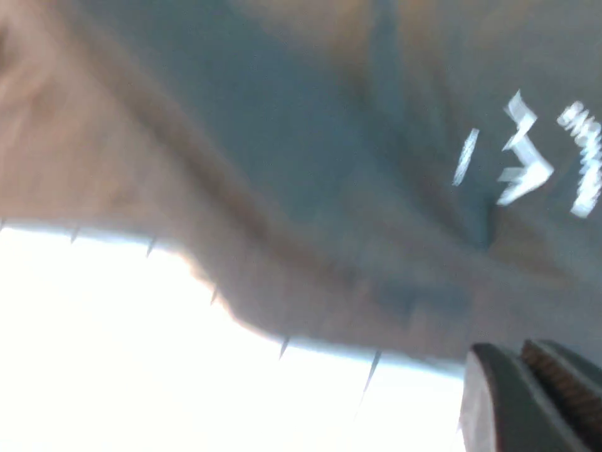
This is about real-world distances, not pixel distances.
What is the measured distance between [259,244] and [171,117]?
0.10 meters

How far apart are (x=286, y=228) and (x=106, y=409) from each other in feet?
0.46

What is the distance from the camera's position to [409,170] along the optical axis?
319 millimetres

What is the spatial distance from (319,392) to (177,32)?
0.24 meters

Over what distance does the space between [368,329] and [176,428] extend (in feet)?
0.38

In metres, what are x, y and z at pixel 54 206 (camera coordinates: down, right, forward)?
(-0.012, -0.152, 0.353)

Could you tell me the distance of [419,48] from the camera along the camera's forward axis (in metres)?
0.34

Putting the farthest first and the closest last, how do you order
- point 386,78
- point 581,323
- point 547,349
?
point 386,78
point 581,323
point 547,349

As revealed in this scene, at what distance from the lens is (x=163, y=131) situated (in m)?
0.36

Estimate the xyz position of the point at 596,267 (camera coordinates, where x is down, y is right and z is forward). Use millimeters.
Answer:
(21, 149, 287)

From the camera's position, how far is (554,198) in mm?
301

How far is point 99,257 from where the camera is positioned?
13.31 inches

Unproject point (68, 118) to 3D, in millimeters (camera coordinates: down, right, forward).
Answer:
(-69, -150, 370)

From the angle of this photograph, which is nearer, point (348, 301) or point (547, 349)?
point (547, 349)

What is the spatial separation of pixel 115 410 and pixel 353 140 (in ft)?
0.66

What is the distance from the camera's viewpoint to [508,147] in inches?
12.34

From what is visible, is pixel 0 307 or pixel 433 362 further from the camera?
pixel 0 307

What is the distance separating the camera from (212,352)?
31.1 centimetres

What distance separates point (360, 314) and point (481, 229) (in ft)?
0.26

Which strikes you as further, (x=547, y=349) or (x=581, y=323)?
(x=581, y=323)

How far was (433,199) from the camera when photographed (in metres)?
0.31

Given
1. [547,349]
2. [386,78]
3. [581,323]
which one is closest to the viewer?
[547,349]

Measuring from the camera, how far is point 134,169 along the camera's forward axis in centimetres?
35.2
